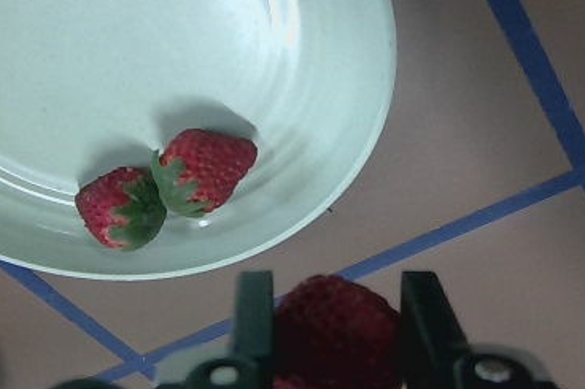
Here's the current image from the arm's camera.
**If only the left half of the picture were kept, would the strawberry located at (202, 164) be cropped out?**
No.

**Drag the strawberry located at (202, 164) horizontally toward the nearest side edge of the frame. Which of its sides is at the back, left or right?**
Right.

